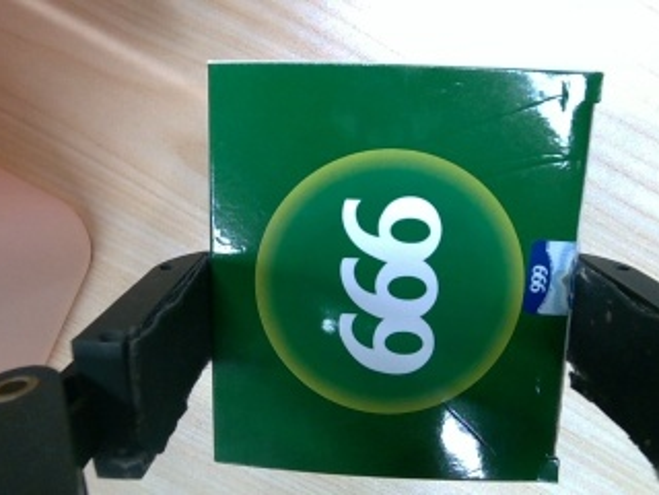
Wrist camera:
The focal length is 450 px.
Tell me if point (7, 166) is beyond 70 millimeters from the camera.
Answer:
yes
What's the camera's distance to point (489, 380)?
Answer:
78 millimeters
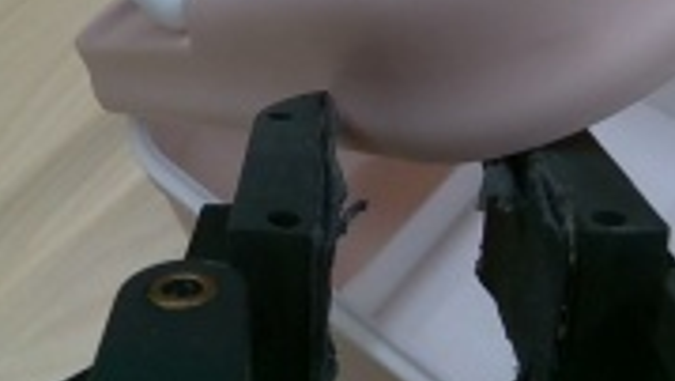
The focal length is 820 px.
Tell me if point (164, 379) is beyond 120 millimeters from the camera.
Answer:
no
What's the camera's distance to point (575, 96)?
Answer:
91 millimeters
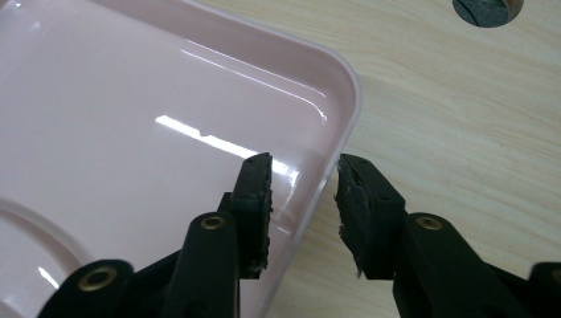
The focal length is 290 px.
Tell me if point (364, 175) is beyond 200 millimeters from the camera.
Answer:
no
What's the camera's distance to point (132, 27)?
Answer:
238 millimeters
